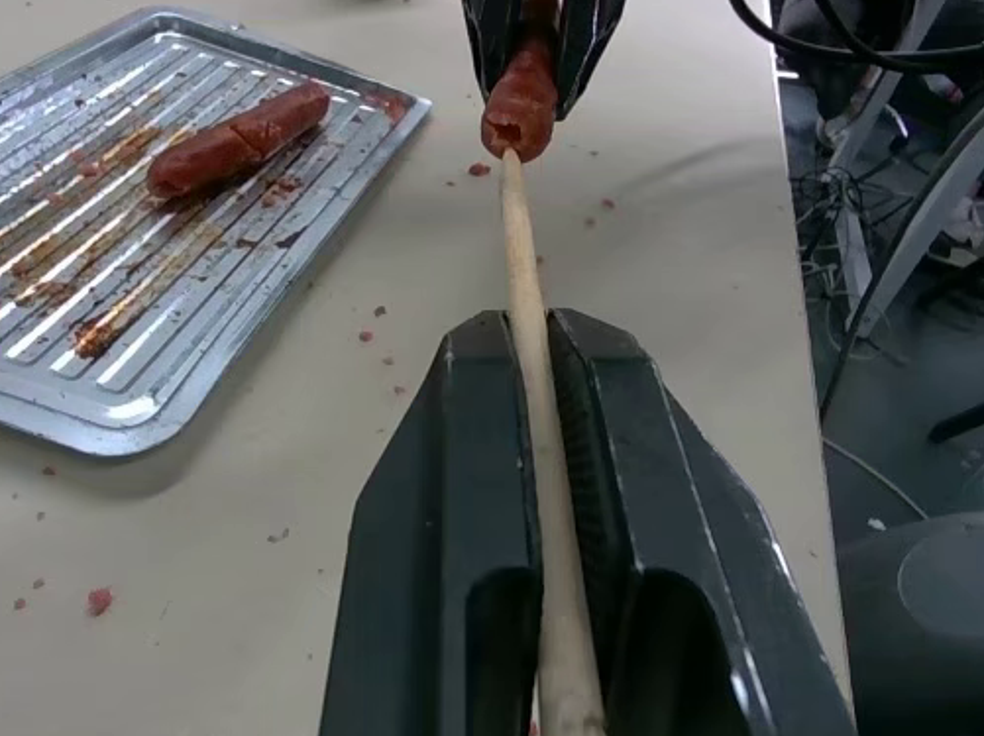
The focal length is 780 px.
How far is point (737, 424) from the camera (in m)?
0.226
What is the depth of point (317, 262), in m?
0.251
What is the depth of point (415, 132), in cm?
33.6
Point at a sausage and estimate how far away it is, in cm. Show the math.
Position in the image: (240, 144)
Endpoints: (228, 119), (251, 167)
Size in the image = √((251 − 228)² + (167 − 119)²) = 53 px
Actual size ≈ 1.9 cm
Depth = focal length × actual size ÷ size in the image = 780 × 1.9 ÷ 53 = 28.0 cm
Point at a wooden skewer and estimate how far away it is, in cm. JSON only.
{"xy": [572, 709], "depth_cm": 6.2}
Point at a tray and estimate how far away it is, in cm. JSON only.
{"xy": [30, 295], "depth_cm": 21.7}
